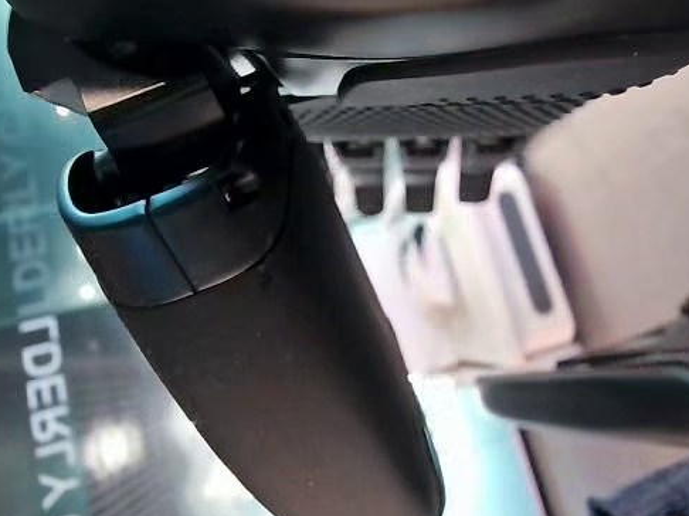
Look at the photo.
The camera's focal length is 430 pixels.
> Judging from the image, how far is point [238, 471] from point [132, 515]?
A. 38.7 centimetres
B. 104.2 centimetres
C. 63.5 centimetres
B.
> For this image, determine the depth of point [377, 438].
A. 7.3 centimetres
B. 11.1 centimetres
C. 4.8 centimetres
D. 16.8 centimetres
A.
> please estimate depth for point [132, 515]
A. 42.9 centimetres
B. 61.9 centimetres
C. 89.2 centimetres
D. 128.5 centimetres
C.
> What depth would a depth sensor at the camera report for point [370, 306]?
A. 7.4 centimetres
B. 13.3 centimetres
A.
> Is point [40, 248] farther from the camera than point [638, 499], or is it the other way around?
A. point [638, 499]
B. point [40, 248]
B.
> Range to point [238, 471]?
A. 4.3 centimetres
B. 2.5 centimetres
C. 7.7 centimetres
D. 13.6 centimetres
C.
